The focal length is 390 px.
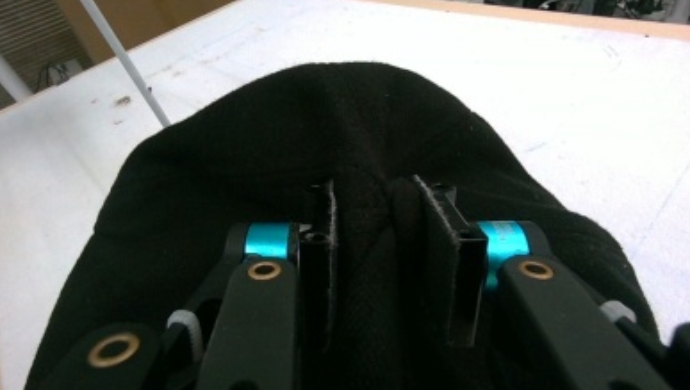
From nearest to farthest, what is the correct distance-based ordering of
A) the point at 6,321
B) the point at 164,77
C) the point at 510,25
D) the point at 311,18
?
the point at 6,321 < the point at 510,25 < the point at 164,77 < the point at 311,18

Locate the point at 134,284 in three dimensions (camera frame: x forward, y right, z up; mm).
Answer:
(131, -72, -31)

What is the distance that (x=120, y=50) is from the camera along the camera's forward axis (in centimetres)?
21.1

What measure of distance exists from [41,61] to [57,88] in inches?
86.20

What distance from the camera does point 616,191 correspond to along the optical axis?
21.7 centimetres

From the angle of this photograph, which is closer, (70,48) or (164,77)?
(164,77)

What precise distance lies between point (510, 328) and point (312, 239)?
3.9 centimetres

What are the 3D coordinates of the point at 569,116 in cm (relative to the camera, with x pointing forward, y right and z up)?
(27.1, 15.5, 5.4)

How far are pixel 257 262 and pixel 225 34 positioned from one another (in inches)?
22.18

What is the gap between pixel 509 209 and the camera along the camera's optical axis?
0.140m

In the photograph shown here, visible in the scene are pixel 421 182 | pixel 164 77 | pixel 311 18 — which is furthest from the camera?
pixel 311 18

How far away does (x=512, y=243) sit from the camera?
0.260 ft

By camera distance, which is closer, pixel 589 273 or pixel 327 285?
pixel 327 285

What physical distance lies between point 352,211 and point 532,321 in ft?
0.165

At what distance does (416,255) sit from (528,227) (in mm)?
26

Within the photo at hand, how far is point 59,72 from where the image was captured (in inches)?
79.88

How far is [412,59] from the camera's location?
38.0 cm

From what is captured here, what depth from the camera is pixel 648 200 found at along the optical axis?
0.209 meters

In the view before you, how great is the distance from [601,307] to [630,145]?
0.224 metres

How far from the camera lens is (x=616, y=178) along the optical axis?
0.223m

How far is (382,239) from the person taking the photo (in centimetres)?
9.4

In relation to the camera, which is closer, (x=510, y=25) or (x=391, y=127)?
(x=391, y=127)

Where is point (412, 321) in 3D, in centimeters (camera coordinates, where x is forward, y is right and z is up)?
(9.1, 1.6, -2.9)
